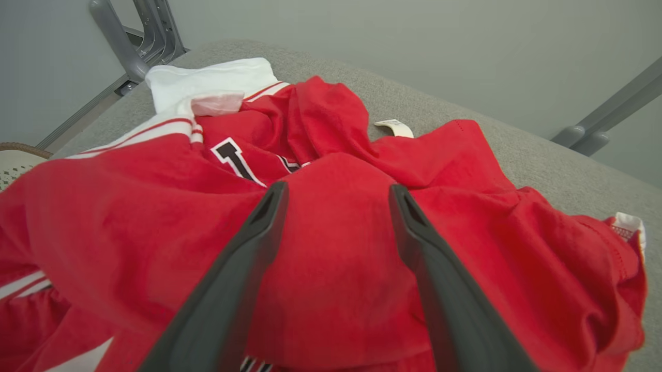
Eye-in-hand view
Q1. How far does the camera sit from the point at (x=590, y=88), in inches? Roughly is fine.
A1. 16 inches

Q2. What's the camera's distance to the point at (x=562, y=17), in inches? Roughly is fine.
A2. 14 inches

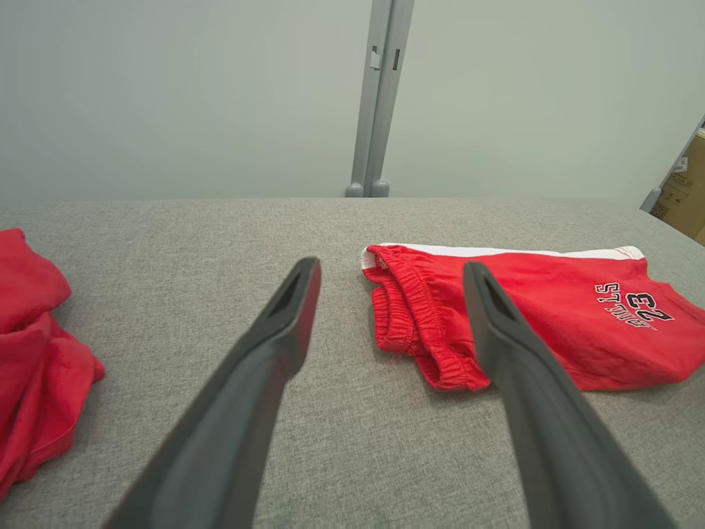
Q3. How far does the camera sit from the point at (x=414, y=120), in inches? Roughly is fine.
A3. 26 inches

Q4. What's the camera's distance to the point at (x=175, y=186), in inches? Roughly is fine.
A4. 24 inches

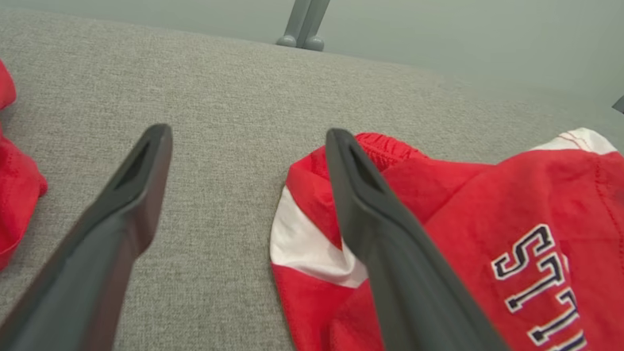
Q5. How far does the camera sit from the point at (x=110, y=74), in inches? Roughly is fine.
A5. 10 inches

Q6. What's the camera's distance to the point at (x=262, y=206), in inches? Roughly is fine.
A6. 8 inches

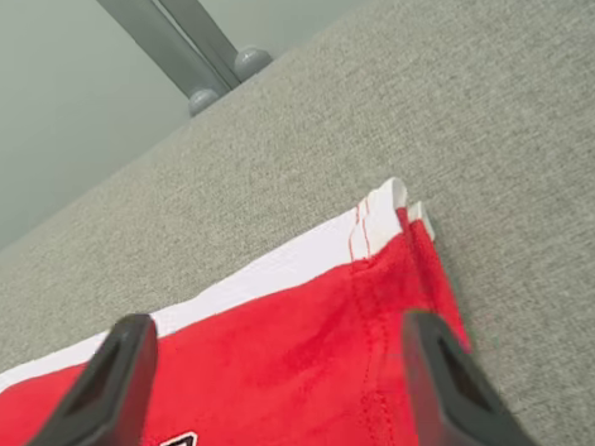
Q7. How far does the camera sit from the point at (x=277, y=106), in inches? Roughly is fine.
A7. 12 inches

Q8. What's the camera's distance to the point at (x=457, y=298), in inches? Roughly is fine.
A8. 7 inches

